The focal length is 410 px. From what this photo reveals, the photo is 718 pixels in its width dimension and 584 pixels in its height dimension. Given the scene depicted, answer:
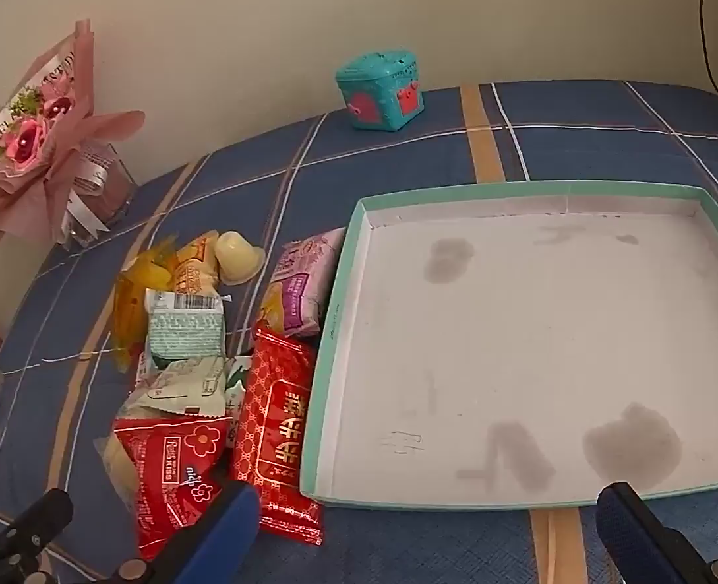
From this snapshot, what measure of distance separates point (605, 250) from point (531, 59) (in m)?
0.387

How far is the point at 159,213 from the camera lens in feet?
1.735

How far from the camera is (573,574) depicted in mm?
138

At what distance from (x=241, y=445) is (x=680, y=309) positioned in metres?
0.286

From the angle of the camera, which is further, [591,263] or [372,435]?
[591,263]

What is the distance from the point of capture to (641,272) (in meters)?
0.236

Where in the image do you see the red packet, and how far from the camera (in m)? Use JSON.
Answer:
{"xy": [279, 427], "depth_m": 0.215}

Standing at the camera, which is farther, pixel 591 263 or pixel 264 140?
pixel 264 140

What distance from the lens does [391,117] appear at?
449mm

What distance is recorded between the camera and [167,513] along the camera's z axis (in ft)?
0.540

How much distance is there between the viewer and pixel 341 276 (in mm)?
276

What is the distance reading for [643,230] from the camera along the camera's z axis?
0.259 metres

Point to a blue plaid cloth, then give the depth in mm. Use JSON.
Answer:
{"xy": [391, 566], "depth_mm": 170}

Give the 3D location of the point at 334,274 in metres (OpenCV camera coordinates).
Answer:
(-0.018, -0.013, 0.298)

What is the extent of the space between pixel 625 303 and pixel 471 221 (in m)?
0.136

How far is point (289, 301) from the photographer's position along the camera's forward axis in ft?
0.872

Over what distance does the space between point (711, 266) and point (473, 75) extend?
42.9cm

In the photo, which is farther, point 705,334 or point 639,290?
point 639,290

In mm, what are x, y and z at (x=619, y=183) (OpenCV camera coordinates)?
(197, -95, 264)
